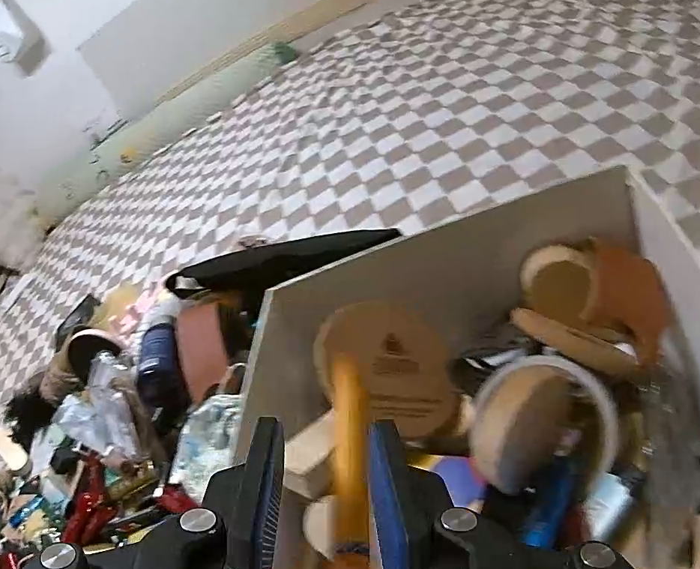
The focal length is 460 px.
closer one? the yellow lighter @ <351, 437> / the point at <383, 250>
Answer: the yellow lighter @ <351, 437>
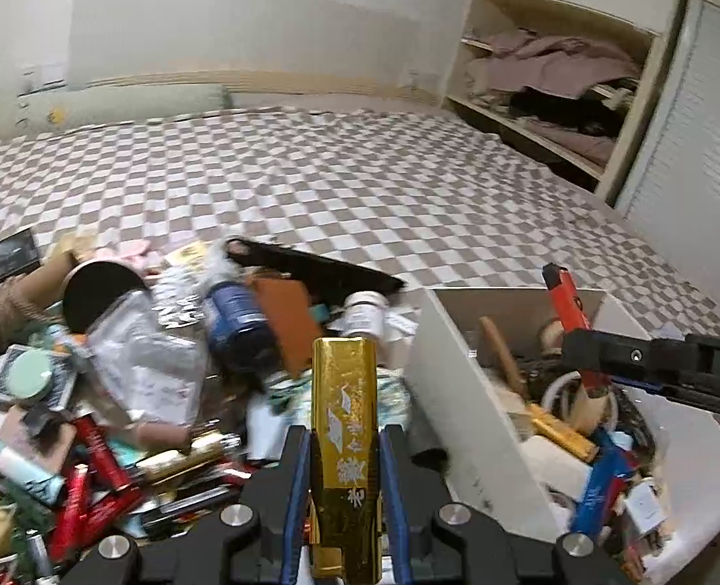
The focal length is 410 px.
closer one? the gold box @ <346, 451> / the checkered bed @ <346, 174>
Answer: the gold box
